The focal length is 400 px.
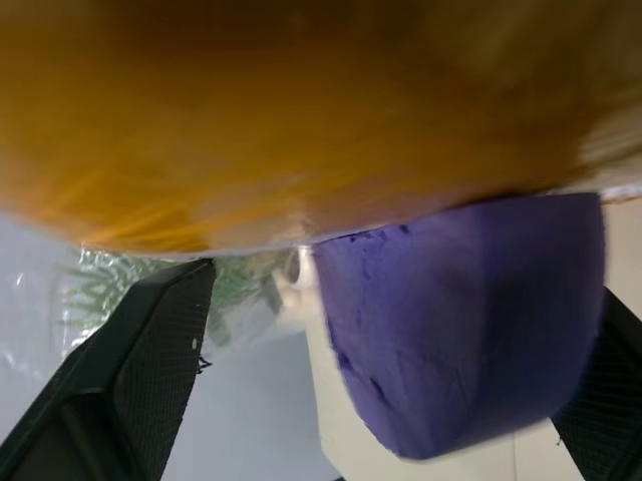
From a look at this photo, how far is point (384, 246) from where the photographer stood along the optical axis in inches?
2.76

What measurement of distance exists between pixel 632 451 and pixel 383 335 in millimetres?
44

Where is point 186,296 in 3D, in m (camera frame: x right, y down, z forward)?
(-0.028, 0.011, 0.082)

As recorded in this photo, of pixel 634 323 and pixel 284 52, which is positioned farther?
pixel 634 323

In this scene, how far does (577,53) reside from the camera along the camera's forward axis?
0.129ft

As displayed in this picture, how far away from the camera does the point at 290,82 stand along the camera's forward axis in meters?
0.039

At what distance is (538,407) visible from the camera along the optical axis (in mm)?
68

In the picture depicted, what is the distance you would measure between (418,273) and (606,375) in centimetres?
3.9

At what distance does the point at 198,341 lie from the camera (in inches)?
3.62

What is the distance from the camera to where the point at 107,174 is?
0.160 ft

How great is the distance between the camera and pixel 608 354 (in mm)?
66

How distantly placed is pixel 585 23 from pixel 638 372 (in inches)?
2.19

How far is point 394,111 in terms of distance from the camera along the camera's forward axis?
1.71 inches

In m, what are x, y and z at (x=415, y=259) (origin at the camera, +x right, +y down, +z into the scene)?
(0.015, 0.003, 0.063)

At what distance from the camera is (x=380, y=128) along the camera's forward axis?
4.6cm

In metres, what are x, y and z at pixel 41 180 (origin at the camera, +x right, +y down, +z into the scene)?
(-0.034, -0.008, 0.048)

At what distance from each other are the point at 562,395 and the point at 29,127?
3.43 inches

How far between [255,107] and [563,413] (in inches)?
2.98

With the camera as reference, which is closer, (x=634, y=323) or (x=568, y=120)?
(x=568, y=120)

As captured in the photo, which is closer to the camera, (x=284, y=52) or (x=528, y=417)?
(x=284, y=52)

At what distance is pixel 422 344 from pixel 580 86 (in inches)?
1.68
